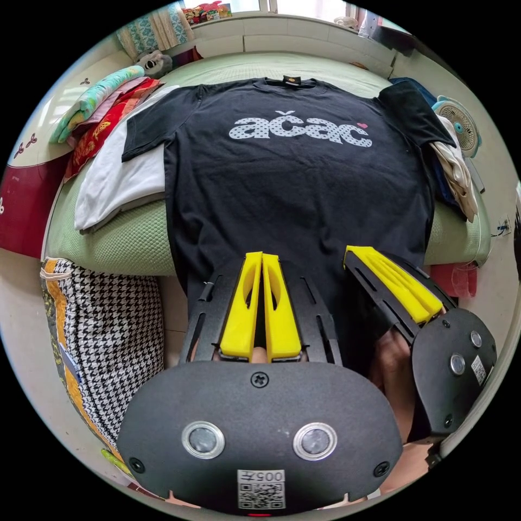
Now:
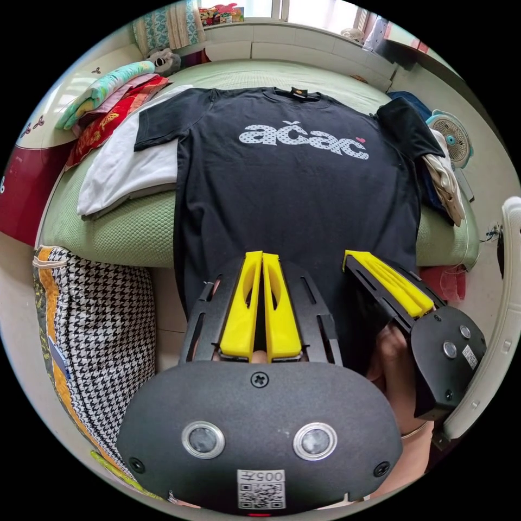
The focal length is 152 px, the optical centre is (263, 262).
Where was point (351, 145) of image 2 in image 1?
[352, 131]
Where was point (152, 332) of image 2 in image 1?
[160, 333]
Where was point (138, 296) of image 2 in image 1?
[144, 300]
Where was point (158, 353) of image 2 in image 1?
[167, 352]
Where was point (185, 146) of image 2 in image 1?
[172, 151]
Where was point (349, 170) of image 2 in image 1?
[352, 162]
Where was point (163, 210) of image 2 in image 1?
[153, 221]
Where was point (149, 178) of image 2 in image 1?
[138, 188]
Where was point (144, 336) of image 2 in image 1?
[151, 338]
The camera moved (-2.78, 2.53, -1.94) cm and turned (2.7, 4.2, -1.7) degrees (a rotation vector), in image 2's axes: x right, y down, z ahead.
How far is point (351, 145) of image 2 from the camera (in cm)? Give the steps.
Same point in image 1: (352, 131)
Lens distortion: too large to triangulate
Depth ≈ 25.7 cm
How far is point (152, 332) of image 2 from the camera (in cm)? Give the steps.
Same point in image 1: (160, 333)
Lens distortion: too large to triangulate
Depth ≈ 52.9 cm
